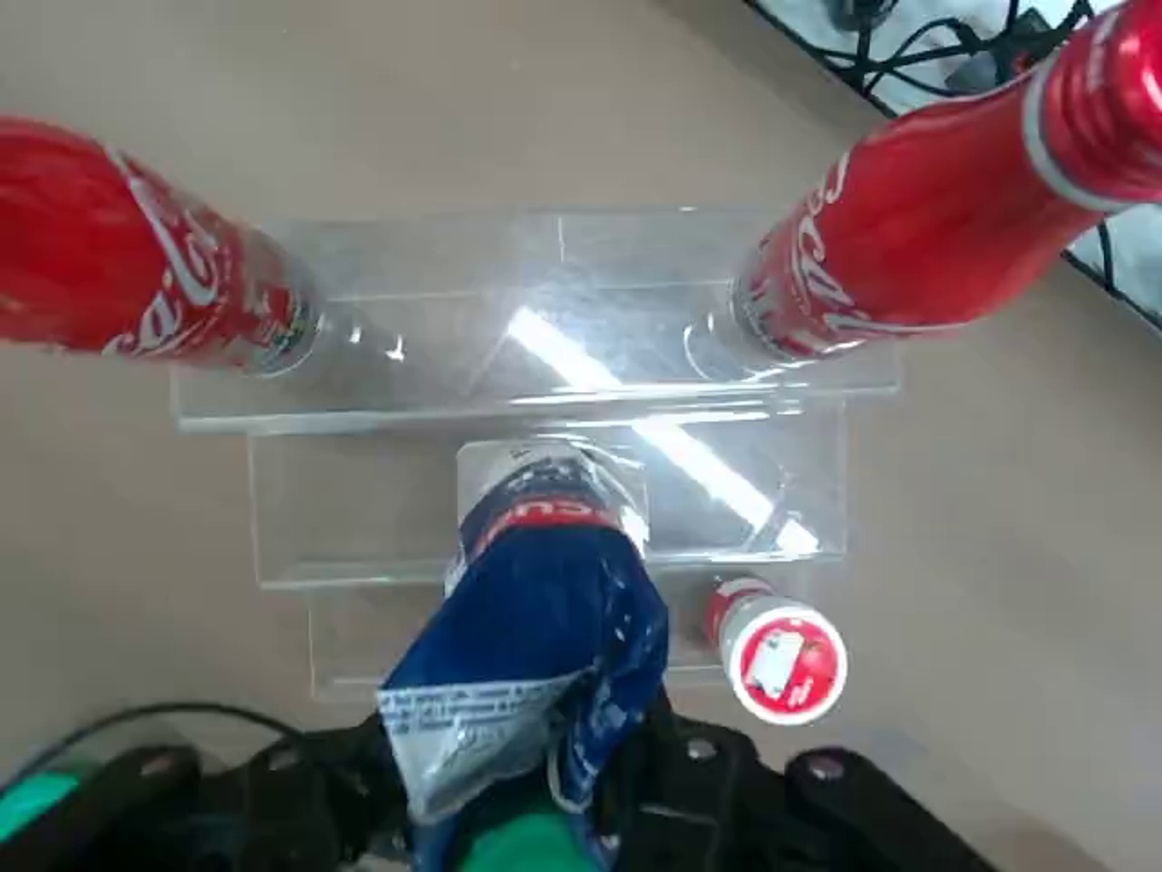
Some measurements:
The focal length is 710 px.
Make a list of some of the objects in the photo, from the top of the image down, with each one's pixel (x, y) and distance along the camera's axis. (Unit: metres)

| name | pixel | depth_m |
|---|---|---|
| red Coca-Cola bottle | [941, 217] | 0.136 |
| red Coca-Cola bottle | [100, 253] | 0.151 |
| clear acrylic display stand | [536, 317] | 0.269 |
| clear acrylic display stand | [765, 484] | 0.428 |
| clear acrylic display stand | [356, 633] | 0.431 |
| small red white container | [785, 662] | 0.319 |

